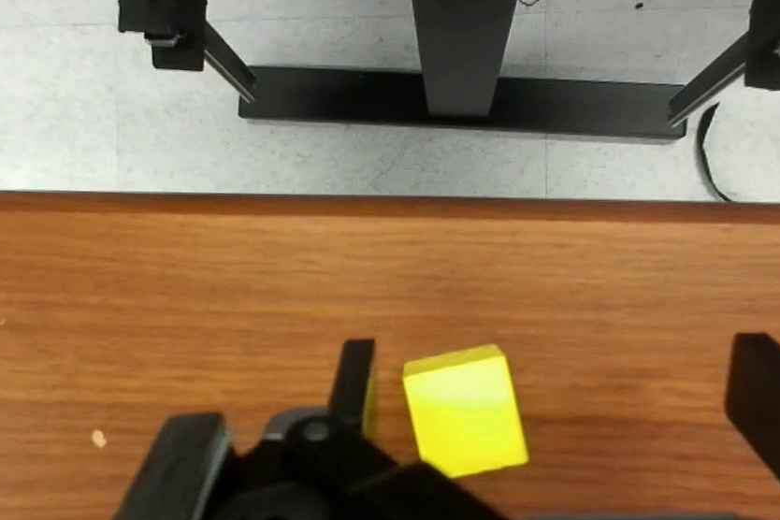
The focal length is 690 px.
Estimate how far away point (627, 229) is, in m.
0.223
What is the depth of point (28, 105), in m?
0.997
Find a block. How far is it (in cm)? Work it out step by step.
Pixel: (467, 418)
Edge pixels: (450, 351), (477, 474)
Apparent size = sqrt((477 - 450)^2 + (474 - 351)^2) = 126 px
True size: about 3.8 cm
Depth = focal length * true size / apparent size = 690 * 3.8 / 126 = 20.8 cm
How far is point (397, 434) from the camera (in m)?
0.225
